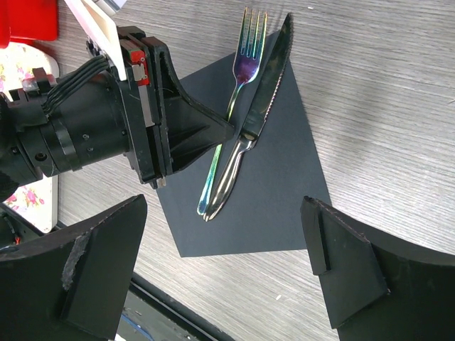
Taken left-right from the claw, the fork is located 2.1 centimeters to the right.
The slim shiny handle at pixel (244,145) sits 13.2 centimeters from the gripper's fingertips.
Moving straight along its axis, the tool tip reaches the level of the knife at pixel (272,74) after 14.0 centimeters.
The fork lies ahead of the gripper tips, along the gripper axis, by 15.8 centimeters.
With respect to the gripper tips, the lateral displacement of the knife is 4.1 centimeters to the right.
